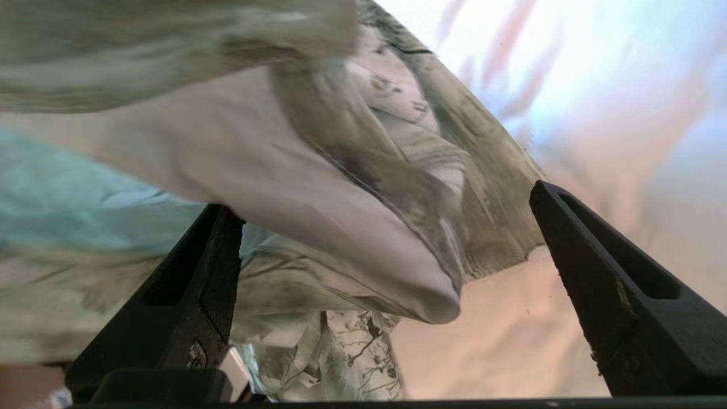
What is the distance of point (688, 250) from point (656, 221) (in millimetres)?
14

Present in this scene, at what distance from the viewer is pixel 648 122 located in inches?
5.33

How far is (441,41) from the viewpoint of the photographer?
7.33 inches

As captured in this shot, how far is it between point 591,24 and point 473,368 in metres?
0.18

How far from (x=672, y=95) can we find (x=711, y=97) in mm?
11

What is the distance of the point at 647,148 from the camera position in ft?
0.45

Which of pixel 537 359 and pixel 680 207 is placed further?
pixel 537 359

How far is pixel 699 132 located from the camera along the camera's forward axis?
0.414 ft

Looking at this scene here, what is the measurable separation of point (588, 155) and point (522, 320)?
8.9 centimetres

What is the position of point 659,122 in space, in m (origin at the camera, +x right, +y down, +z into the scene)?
(0.110, -0.031, 0.133)

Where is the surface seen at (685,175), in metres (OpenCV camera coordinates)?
(0.117, -0.011, 0.130)

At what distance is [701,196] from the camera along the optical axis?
12.8cm

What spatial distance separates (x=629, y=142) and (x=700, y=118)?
0.070ft

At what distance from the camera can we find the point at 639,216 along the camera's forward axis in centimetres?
14.2

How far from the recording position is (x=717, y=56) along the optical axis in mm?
122

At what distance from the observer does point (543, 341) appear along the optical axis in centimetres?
18.3

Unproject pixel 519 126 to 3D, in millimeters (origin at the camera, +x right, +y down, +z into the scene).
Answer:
(73, -37, 170)

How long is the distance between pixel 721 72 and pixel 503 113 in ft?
0.25

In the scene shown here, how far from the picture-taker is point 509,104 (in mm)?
171

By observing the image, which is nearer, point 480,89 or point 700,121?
point 700,121

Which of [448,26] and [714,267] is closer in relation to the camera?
[714,267]
